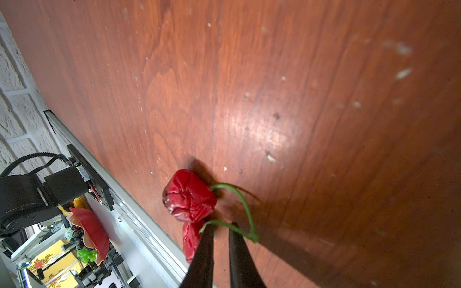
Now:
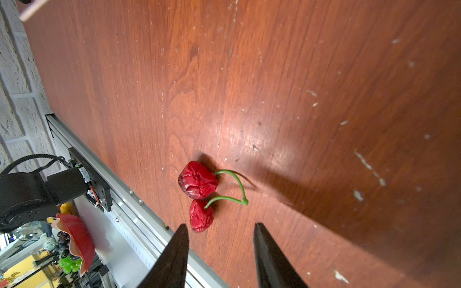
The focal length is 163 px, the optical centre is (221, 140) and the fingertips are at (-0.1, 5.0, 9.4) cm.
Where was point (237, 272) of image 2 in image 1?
out of view
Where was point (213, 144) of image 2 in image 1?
[206, 147]
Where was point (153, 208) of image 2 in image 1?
[150, 214]
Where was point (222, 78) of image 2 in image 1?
[211, 42]
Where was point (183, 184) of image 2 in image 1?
[168, 204]
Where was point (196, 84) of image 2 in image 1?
[174, 58]
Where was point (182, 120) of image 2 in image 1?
[164, 114]
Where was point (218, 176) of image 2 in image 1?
[216, 191]
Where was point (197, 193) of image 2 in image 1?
[186, 217]
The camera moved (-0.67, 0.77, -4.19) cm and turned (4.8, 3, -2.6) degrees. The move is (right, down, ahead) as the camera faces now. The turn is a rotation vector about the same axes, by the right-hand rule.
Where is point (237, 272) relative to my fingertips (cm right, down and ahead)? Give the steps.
Match in image 1: out of view, so can't triangulate
Depth by eye: about 16.2 cm
Right of the camera: about 1.6 cm
Down from the camera: about 12.3 cm
From the fingertips = (right, down, depth) - fingertips = (1.6, 12.3, 16.2) - (-0.1, 5.0, 9.4) = (1.7, 7.3, 6.8) cm
Would the fingertips close on that exact spot? no
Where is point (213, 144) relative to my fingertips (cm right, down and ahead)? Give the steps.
Match in image 1: (206, 147)
Lens distortion: small
With the camera's turn undone = (206, 147) rotated by (-4.8, -3, 2.6) degrees = (197, 160)
Disparity in x = 197 - 213 = -16 px
Pixels from centre = 197 - 221 = -24 px
Depth = (focal length * move right - pixels from centre * move ahead) / disparity = (163 * (-0.67) - (-24) * (-4.19)) / (-16) = (-109.21 - 100.56) / (-16) = -209.77 / (-16) = 13.1 cm
Right of the camera = (x - centre x) * depth / focal length = (213 - 221) * 13.1 / 163 = -0.6 cm
Down from the camera = (y - centre y) * depth / focal length = (144 - 140) * 13.1 / 163 = 0.3 cm
From the fingertips = (right, down, depth) - fingertips = (-0.6, 0.3, 13.1) - (-0.1, 5.0, 9.4) = (-0.5, -4.7, 3.7) cm
Would the fingertips close on that exact spot? no
